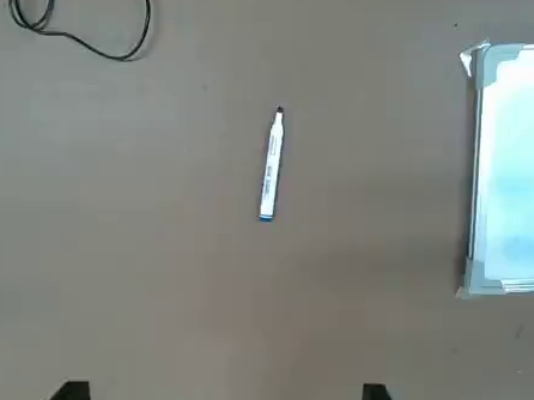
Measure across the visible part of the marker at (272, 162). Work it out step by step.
Actual size ≈ 13.8 cm
Endpoints: (265, 221), (279, 106)
Size in the image = √((279 − 265)² + (221 − 106)²) = 116 px
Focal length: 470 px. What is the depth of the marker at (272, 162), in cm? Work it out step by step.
Distance = focal length × actual size ÷ size in the image = 470 × 13.8 ÷ 116 = 55.9 cm
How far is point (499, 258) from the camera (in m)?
0.579
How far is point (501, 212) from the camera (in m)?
0.569
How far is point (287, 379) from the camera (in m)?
0.627
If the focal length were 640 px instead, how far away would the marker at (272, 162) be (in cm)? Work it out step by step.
Distance = focal length × actual size ÷ size in the image = 640 × 13.8 ÷ 116 = 76.1 cm
